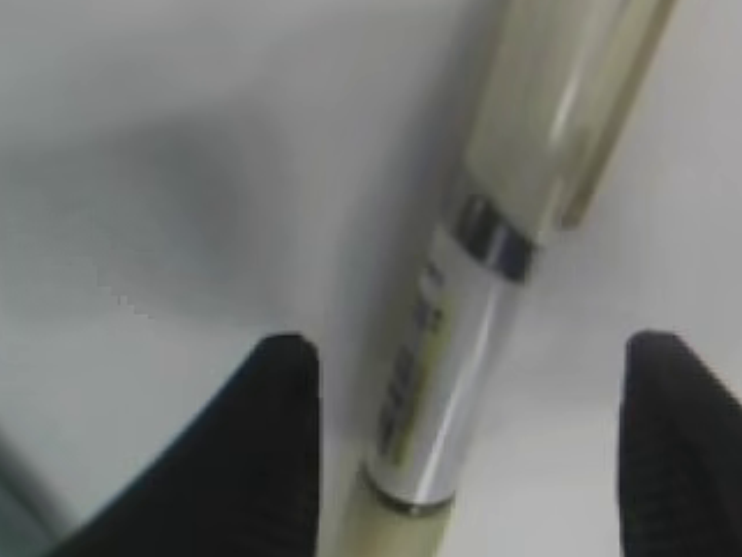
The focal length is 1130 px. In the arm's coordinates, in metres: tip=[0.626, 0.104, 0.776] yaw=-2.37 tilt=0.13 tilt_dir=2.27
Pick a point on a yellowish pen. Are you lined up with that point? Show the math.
Yellowish pen: pixel (521, 229)
Where the gripper would land: (473, 400)
Gap right in the image ≈ 0.004 m
Gap up in the image ≈ 0.023 m
Image right, in the arm's axes = (cos(yaw), sin(yaw)) = (cos(-2.37), sin(-2.37)) = (-0.717, -0.697)
Image up, in the arm's axes = (-sin(yaw), cos(yaw)) = (0.697, -0.717)
Move = gap right × image right + gap up × image up = 0.004 × (-0.717, -0.697) + 0.023 × (0.697, -0.717) = (0.013, -0.019) m
New position = tip + move = (0.626, 0.104) + (0.013, -0.019) = (0.639, 0.085) m
Distance to move = √(0.013² + (-0.019)²) = 0.023 m
Lined up (within 0.02 m)? 0.023 ≥ 0.02, so no
